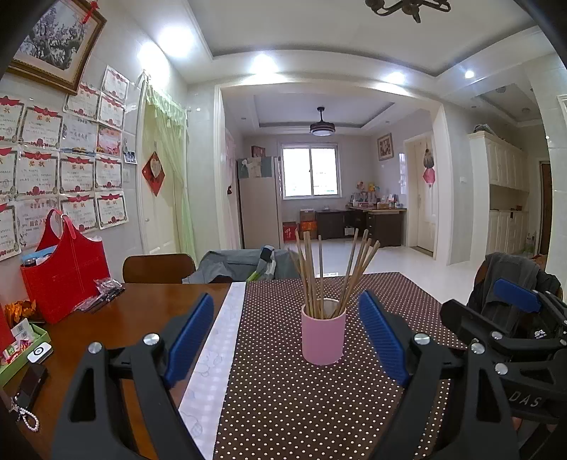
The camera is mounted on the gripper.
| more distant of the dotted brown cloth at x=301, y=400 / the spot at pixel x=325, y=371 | spot at pixel x=325, y=371 |
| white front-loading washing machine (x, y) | not in frame |
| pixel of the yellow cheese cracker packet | no yellow cheese cracker packet in view |
